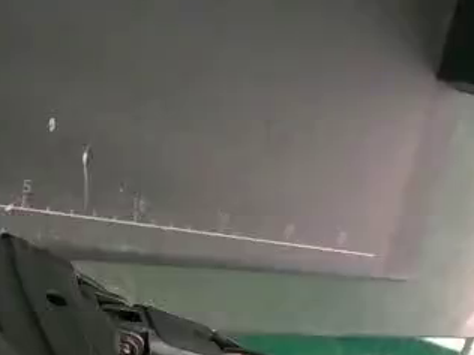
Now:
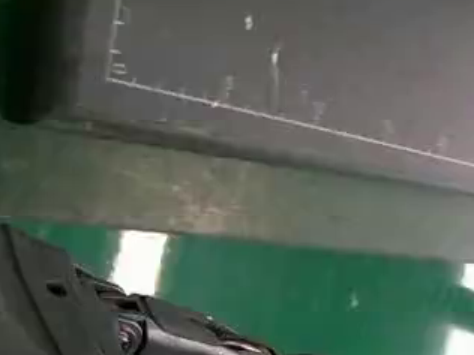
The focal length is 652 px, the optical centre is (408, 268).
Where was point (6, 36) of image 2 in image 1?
out of view
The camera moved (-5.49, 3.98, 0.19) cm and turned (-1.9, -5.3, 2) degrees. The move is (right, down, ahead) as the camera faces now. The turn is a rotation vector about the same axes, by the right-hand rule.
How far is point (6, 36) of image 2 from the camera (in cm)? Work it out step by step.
Same point in image 1: out of view, so can't triangulate
Estimated depth ≈ 22.7 cm
